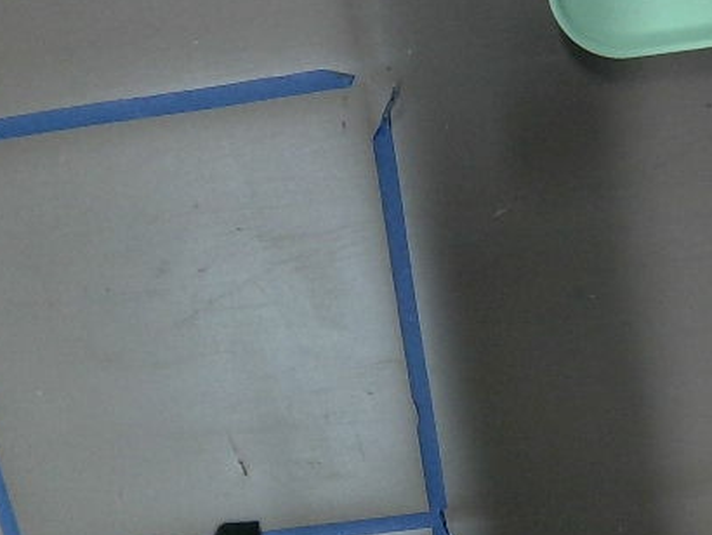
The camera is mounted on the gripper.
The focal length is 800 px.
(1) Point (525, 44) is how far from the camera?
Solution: 37.8cm
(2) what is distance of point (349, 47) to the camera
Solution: 38.8cm
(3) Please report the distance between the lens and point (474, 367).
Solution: 41.8cm
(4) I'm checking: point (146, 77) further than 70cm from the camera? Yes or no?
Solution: no
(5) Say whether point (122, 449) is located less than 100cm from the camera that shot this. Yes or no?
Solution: yes
